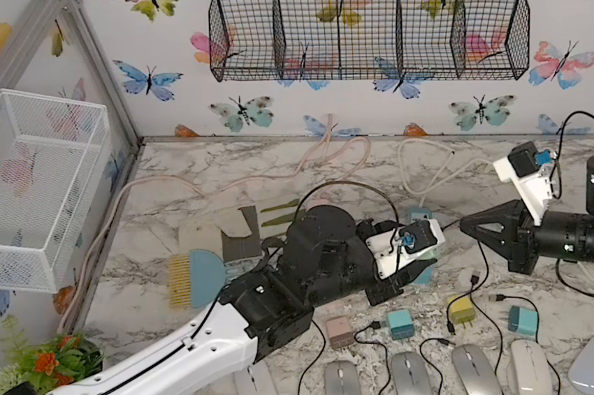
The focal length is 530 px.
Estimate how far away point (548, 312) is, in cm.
95.7
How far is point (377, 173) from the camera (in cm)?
117.5
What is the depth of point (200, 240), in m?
1.061
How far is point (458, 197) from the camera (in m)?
1.127
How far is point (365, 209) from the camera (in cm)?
111.1
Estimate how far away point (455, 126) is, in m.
1.258
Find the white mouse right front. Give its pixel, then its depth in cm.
(533, 371), 85.9 cm
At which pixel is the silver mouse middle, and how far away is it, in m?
(416, 392), 0.856 m
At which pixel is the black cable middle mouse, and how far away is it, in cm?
(442, 340), 92.0 cm
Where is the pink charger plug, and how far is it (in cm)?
(339, 330), 91.5 cm
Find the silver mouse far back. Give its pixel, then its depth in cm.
(473, 368), 87.1 cm
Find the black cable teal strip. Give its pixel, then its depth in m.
(539, 348), 0.902 m
